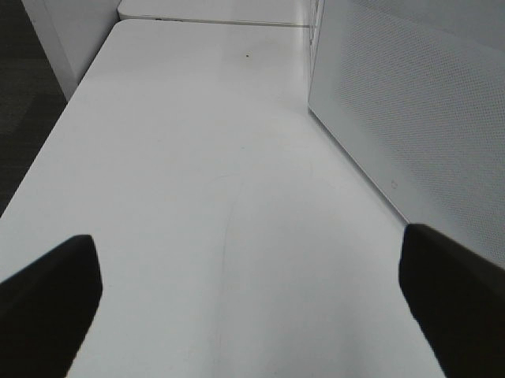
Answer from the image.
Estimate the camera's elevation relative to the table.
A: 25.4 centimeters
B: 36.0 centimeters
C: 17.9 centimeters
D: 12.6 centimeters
B: 36.0 centimeters
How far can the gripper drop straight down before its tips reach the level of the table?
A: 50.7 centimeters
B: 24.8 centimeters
B: 24.8 centimeters
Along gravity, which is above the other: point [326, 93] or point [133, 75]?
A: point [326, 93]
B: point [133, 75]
A: point [326, 93]
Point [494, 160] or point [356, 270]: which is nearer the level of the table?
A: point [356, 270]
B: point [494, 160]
A: point [356, 270]
